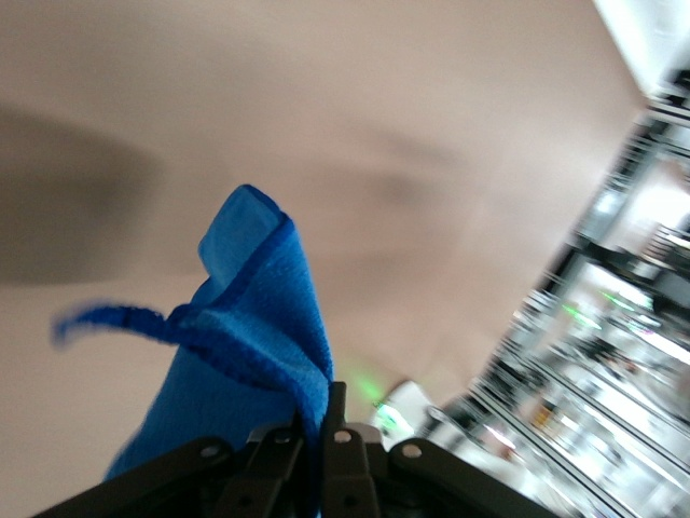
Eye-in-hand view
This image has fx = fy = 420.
What is the distance between the camera and the spot at (138, 248)?
1. 26.7 inches
2. 43.4 inches
3. 70.7 inches
4. 16.4 inches
4.
Hey, which is nearer the camera, the spot at (235, 177) or the spot at (433, 104)?
1. the spot at (235, 177)
2. the spot at (433, 104)
1.
How far are the cloth at (244, 355) and the spot at (433, 104) from each other?
1. 35.9 inches
2. 58.0 inches
3. 93.7 inches
4. 22.2 inches
4.
Range to the cloth at (244, 355)?
1. 20.9 inches
2. 5.1 inches
3. 10.3 inches
2.
So how far away from us is the spot at (11, 175) in this picture?
1. 19.7 inches
2. 5.0 inches
3. 7.8 inches
4. 12.4 inches
4.
What is the depth value of the spot at (221, 77)?
1. 15.1 inches
2. 71.7 inches
3. 32.9 inches
1.
